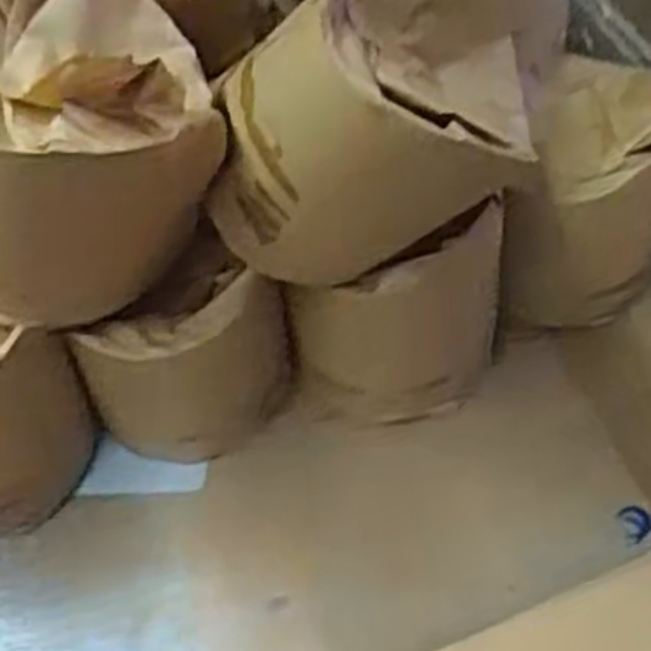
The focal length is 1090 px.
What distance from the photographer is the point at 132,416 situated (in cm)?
50.0

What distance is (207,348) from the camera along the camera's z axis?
470 millimetres

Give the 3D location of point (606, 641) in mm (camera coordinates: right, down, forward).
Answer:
(111, 125, 442)

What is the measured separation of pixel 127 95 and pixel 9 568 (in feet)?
0.795

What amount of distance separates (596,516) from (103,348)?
9.21 inches

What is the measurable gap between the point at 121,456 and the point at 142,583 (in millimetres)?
63

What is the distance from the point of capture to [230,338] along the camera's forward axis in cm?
47.0

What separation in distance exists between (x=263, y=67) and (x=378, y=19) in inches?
1.88

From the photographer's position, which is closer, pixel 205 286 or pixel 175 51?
pixel 175 51

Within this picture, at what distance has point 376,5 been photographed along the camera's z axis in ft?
1.349

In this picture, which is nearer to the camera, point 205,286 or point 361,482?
point 205,286

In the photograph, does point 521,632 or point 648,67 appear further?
point 648,67

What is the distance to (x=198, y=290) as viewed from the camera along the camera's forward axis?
0.465 meters

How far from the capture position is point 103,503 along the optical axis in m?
0.522

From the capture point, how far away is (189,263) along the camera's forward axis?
462 mm

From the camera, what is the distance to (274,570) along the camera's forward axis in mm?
499

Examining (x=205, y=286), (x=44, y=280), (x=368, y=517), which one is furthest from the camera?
(x=368, y=517)

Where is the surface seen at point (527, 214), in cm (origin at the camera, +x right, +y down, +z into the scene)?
(9.3, -5.2, 50.7)

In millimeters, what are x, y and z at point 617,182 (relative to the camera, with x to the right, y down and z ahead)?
(130, -64, 492)

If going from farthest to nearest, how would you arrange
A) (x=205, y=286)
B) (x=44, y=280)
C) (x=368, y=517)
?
(x=368, y=517), (x=205, y=286), (x=44, y=280)

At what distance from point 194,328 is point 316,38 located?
141 mm

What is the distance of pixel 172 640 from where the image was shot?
18.85 inches

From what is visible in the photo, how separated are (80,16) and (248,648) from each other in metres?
0.272
